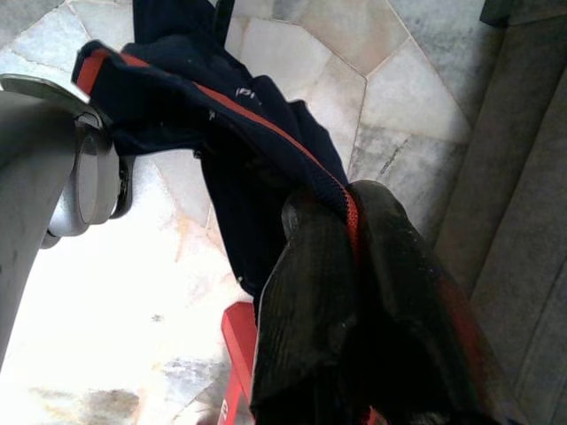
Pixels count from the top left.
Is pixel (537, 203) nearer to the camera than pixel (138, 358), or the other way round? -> Pixel (537, 203)
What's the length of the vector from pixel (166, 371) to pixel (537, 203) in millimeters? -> 674 millimetres
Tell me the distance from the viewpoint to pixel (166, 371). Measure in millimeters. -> 683 millimetres
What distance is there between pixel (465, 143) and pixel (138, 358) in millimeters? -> 745 millimetres
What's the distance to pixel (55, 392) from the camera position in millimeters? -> 640 millimetres
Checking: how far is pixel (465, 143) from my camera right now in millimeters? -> 696 millimetres
